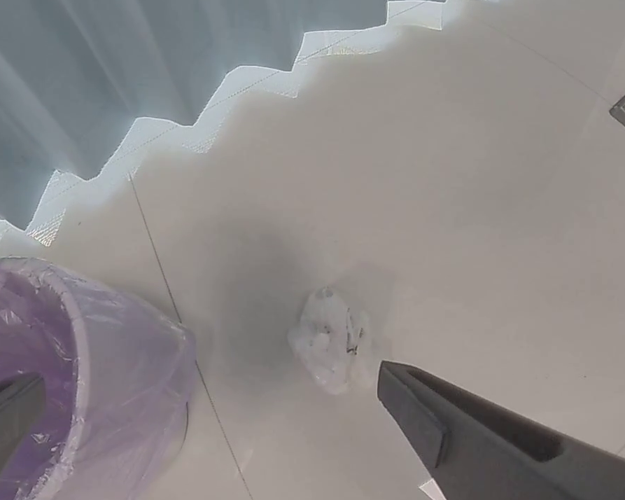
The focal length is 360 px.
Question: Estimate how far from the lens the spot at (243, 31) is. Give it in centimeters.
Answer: 56.6

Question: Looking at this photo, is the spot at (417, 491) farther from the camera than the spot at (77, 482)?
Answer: Yes

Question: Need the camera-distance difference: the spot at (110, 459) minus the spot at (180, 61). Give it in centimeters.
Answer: -27.0

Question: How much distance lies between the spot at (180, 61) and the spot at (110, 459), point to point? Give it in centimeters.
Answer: 53.7

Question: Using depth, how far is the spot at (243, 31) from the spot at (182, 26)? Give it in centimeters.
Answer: 13.2

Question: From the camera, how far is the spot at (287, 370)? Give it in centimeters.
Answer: 41.8

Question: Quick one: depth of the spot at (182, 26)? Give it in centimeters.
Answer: 47.0

